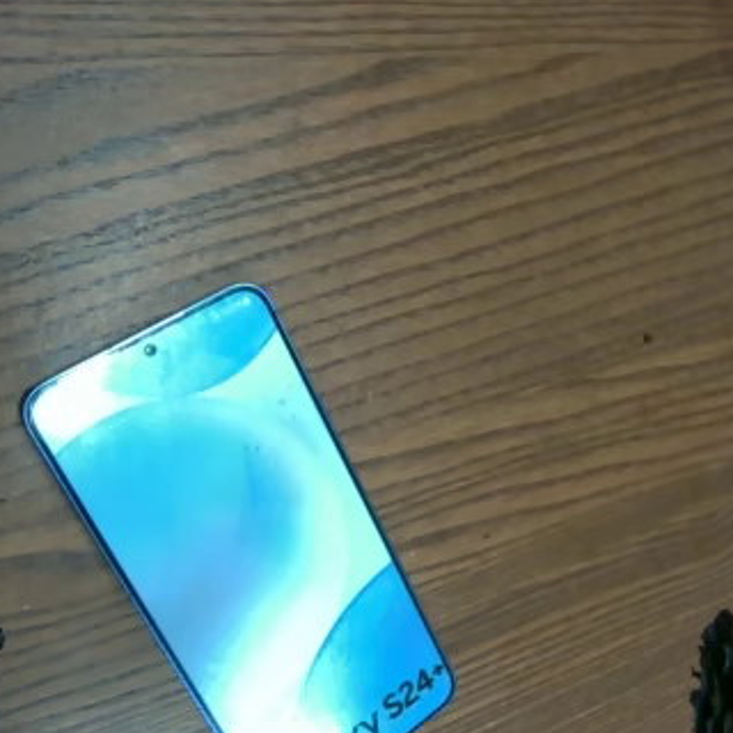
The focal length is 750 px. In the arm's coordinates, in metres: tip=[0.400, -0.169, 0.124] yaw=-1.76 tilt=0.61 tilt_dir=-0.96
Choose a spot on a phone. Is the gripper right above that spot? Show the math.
Phone: at (179, 424)
Going straight down, the gripper lands at: (149, 509)
Gap right in the picture: about 0.009 m
Gap up in the picture: about 0.024 m
Picture right, in the arm's axes = (cos(yaw), sin(yaw)) = (cos(-1.76), sin(-1.76)) = (-0.188, -0.982)
Picture up, in the arm's axes = (-sin(yaw), cos(yaw)) = (0.982, -0.188)
Move = gap right * picture right + gap up * picture up = 0.009 * (-0.188, -0.982) + 0.024 * (0.982, -0.188) = (0.022, -0.013) m
New position = tip + move = (0.400, -0.169) + (0.022, -0.013) = (0.422, -0.182) m
Distance to move = sqrt(0.022^2 + (-0.013)^2) = 0.026 m
Lined up (within 0.02 m)? 0.026 >= 0.02, so no
